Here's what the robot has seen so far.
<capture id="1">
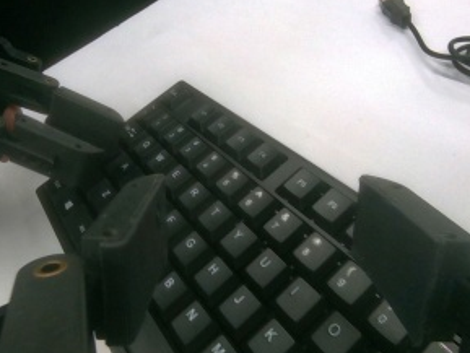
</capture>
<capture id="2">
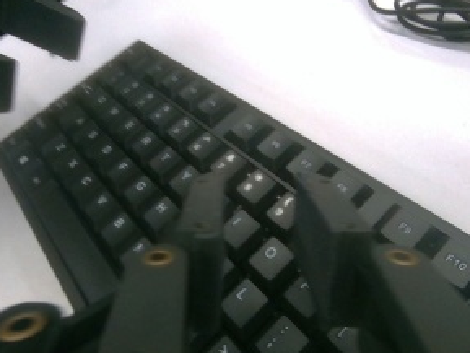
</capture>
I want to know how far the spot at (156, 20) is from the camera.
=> 11.8 in.
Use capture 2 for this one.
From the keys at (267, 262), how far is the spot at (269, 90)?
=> 4.8 in.
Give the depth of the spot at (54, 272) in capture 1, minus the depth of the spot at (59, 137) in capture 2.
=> -5.8 in.
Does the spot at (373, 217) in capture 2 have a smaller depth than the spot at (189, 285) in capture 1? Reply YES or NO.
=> YES.
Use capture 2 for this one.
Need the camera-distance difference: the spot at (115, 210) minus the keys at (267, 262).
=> 1.3 in.
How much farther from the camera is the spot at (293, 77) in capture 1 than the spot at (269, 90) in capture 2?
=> 1.4 in.
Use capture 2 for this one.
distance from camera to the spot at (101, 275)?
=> 5.8 in.
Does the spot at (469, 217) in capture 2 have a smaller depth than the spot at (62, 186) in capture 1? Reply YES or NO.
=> YES.
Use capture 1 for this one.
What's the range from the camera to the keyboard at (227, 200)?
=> 7.0 in.
